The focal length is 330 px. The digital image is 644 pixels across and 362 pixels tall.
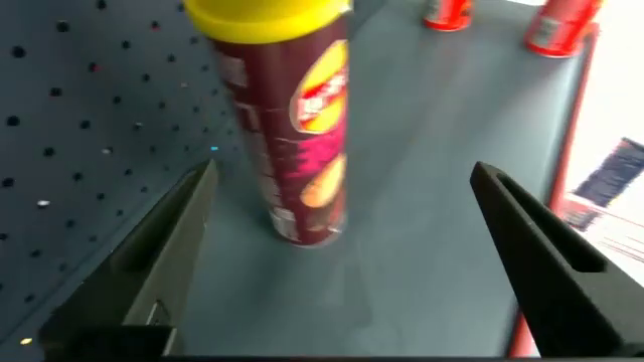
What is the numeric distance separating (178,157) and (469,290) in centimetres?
26.7

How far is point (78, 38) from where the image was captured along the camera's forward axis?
194 millimetres

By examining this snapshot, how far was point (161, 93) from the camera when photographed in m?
0.25

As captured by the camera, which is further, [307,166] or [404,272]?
[404,272]

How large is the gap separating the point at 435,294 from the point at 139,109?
0.27 m

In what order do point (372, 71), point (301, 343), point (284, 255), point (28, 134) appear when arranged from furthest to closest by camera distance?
point (372, 71)
point (284, 255)
point (301, 343)
point (28, 134)

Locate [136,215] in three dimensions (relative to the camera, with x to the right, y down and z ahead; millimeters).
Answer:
(-154, 22, 275)

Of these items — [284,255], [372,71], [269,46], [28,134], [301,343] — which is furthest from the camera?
[372,71]

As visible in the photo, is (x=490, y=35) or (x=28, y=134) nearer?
(x=28, y=134)

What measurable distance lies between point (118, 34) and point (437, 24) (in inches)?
15.97

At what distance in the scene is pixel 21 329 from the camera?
230 mm

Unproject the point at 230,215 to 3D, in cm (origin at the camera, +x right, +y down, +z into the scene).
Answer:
(-8.8, 2.6, 32.2)

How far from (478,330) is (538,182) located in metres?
0.16

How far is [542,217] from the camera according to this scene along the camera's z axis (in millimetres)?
94

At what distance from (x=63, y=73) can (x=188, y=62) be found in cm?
8.9

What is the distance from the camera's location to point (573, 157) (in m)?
0.33

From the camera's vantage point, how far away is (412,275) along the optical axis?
0.27 m

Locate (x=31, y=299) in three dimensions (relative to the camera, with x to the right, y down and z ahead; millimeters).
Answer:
(-200, 76, 228)

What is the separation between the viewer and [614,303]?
0.226 feet

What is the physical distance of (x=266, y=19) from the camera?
130 millimetres

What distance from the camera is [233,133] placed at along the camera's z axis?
1.097 feet

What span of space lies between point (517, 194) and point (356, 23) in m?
0.46
